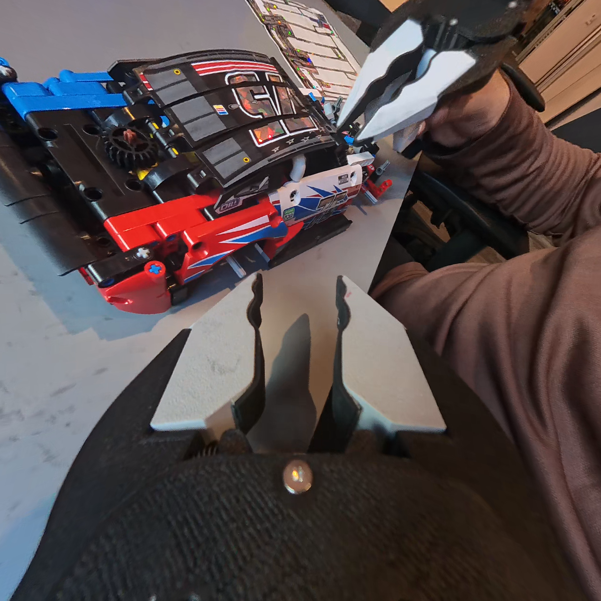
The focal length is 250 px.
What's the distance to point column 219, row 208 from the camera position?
roughly 12.5 centimetres
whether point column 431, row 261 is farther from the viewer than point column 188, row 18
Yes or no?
yes
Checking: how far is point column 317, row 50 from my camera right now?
roughly 35.3 centimetres
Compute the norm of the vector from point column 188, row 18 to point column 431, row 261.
roughly 49.8 centimetres
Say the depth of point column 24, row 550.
roughly 9.3 centimetres
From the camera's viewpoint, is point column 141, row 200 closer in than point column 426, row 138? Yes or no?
yes
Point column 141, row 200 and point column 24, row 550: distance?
roughly 14.1 centimetres
